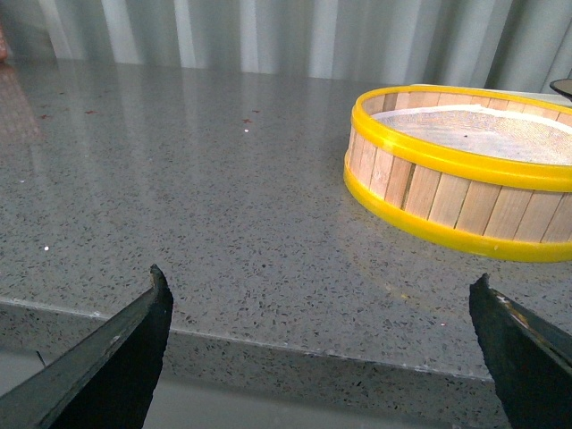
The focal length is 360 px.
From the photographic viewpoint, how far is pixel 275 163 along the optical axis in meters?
0.357

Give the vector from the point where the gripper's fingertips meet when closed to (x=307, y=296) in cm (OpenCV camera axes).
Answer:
(0.3, 2.2, 9.8)

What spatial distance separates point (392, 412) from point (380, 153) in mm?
165

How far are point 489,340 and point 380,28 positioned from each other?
2.508ft

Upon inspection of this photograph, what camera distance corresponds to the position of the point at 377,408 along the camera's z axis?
18.0cm

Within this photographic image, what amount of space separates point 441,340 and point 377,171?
0.130 metres

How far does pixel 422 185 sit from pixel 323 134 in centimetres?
22.2

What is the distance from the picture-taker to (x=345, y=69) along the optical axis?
757mm

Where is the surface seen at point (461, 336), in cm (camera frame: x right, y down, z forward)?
(9.0, 6.0, 18.0)

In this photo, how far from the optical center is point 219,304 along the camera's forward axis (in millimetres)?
193

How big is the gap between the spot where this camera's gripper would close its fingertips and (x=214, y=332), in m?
0.095

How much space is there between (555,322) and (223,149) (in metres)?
0.314

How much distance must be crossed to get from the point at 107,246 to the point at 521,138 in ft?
1.294

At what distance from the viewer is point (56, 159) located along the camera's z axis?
1.124ft

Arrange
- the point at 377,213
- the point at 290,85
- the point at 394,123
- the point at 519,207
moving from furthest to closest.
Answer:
1. the point at 290,85
2. the point at 394,123
3. the point at 377,213
4. the point at 519,207

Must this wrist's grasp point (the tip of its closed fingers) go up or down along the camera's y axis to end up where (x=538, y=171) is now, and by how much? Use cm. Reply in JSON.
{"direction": "up", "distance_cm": 4.9}

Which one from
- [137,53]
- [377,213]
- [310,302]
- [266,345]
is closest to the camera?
[266,345]

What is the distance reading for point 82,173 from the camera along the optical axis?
0.318m

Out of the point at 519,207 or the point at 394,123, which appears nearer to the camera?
the point at 519,207

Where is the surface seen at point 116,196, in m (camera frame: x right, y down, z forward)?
(-0.136, -0.019, 0.286)

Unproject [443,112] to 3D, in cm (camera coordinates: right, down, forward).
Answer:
(17.6, -12.0, 39.6)

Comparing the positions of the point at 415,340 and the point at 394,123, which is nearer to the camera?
the point at 415,340

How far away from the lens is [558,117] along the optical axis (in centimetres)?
34.4

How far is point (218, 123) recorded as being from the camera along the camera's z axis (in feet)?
1.511

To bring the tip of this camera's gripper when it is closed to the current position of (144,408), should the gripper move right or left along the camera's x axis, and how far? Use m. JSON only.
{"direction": "left", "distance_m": 0.043}

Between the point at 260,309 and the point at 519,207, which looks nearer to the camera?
the point at 260,309

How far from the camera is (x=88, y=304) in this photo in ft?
0.620
